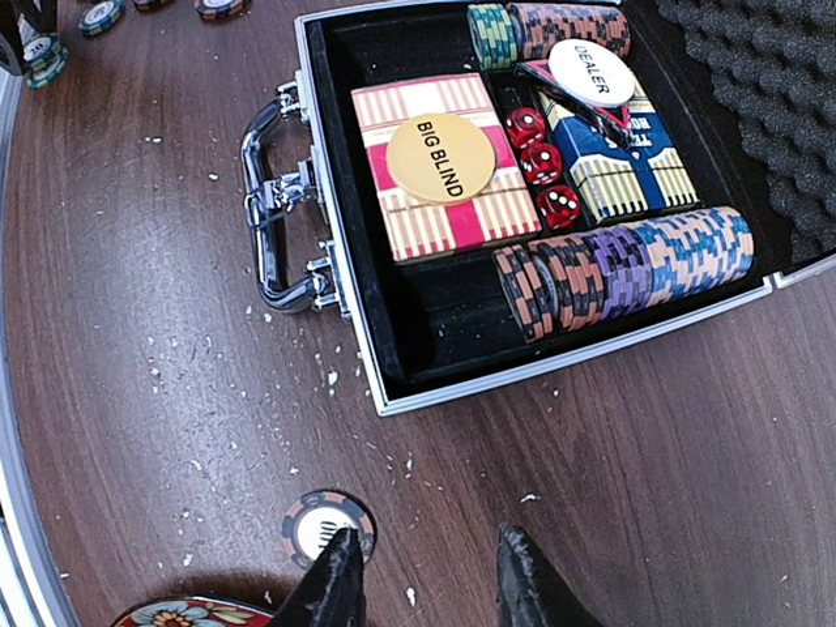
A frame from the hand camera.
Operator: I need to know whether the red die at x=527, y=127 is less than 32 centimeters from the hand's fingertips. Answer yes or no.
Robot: Yes
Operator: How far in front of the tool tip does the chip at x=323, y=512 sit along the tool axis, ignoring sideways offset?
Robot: 60 millimeters
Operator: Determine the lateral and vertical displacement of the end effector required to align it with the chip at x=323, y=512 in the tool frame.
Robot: Left 45 millimeters / down 61 millimeters
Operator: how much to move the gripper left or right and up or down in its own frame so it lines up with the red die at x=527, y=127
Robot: Right 48 millimeters / up 88 millimeters
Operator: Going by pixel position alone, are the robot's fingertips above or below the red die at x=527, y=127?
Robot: Below
